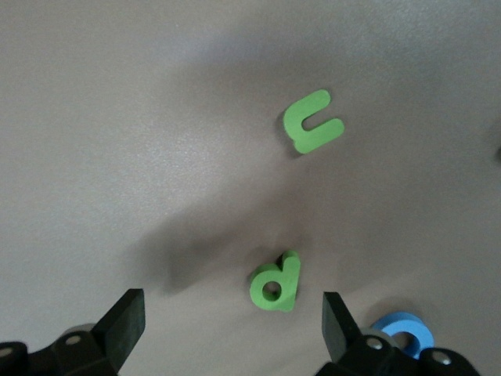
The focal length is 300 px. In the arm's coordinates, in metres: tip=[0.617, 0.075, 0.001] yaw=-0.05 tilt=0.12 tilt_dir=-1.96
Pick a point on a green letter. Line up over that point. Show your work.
Green letter: pixel (282, 301)
Where the gripper would land: (234, 301)
Offset right in the image ≈ 0.026 m
Offset up in the image ≈ 0.004 m
Image right, in the arm's axes = (cos(yaw), sin(yaw)) = (cos(-0.05), sin(-0.05)) = (0.999, -0.050)
Image up, in the arm's axes = (-sin(yaw), cos(yaw)) = (0.050, 0.999)
Move = offset right × image right + offset up × image up = 0.026 × (0.999, -0.050) + 0.004 × (0.050, 0.999) = (0.026, 0.003) m
Target = tip + move = (0.617, 0.075) + (0.026, 0.003) = (0.643, 0.078) m
Distance to move = √(0.026² + 0.003²) = 0.026 m
Lined up already (within 0.02 m)? 0.026 ≥ 0.02, so no
